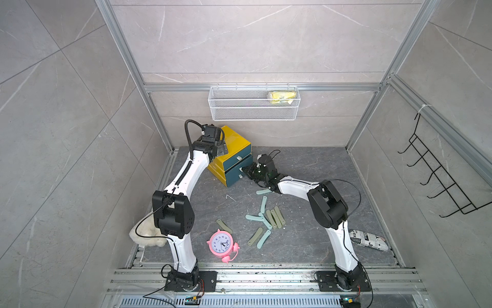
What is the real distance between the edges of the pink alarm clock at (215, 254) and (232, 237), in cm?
9.9
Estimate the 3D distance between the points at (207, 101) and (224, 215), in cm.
55.5
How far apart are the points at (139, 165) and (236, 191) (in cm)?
51.2
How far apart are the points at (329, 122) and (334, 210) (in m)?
0.694
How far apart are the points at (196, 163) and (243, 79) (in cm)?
54.7
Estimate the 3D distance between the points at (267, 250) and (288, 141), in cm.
69.2
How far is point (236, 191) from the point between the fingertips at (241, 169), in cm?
13.3
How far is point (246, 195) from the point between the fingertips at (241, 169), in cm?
15.0
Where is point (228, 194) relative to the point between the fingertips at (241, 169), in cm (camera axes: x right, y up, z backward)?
-7.1, -13.8, -3.0
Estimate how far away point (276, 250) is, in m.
0.832
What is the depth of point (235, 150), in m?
0.911
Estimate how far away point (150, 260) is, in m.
0.812
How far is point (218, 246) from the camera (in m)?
0.821
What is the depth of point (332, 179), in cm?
107.9
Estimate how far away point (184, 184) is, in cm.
52.7
